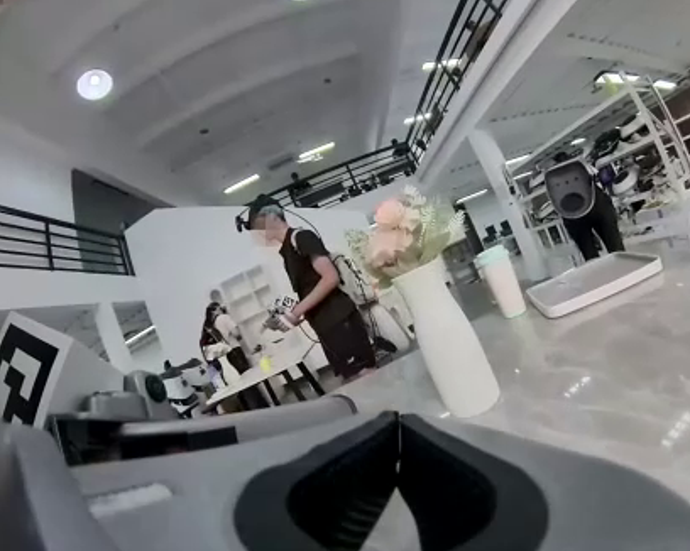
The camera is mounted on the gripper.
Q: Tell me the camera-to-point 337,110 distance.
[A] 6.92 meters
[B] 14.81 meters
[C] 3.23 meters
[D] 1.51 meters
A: A
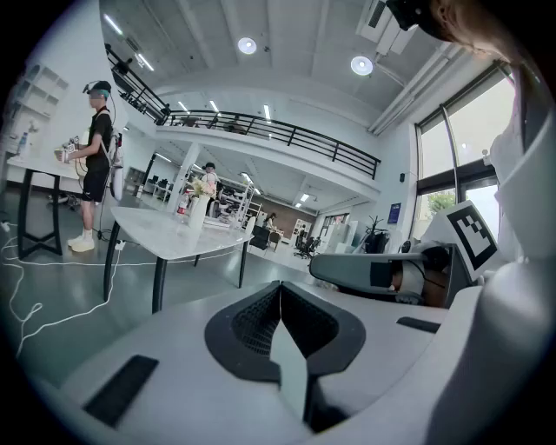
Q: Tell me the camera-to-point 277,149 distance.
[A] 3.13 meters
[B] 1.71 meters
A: A
